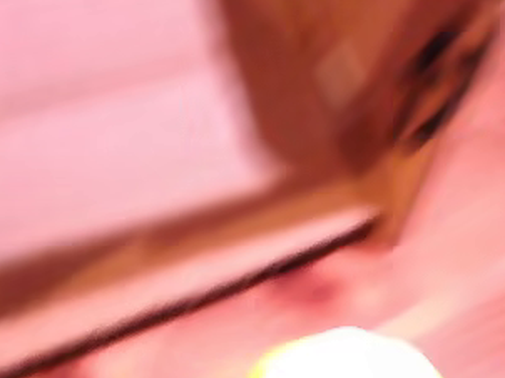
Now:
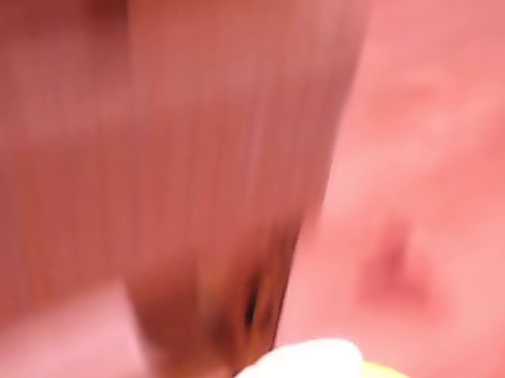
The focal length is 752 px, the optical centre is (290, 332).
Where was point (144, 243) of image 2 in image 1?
out of view
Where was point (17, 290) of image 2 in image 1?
out of view
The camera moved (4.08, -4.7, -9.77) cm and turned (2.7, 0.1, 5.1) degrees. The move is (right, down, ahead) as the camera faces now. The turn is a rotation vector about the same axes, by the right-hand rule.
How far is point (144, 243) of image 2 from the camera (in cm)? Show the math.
Same point in image 1: out of view, so can't triangulate
Depth by eye ≈ 19.2 cm
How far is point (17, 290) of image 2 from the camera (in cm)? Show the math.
Same point in image 1: out of view, so can't triangulate
Depth by eye ≈ 17.6 cm
